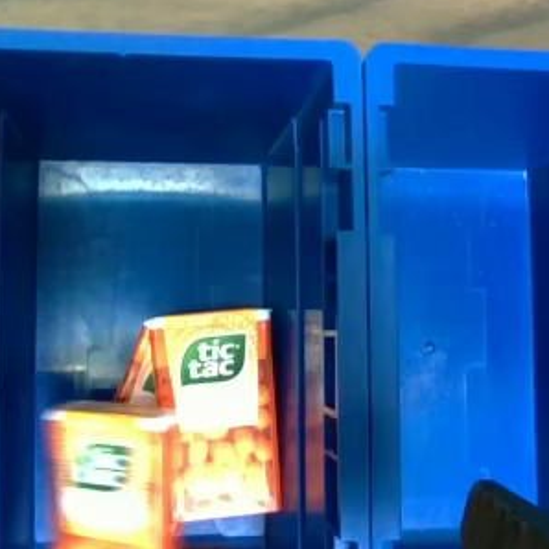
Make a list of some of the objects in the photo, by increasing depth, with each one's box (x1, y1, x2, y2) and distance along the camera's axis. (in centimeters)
1. orange tic tac box: [146, 310, 280, 521]; 17.6 cm
2. orange tic tac box: [114, 328, 157, 407]; 19.0 cm

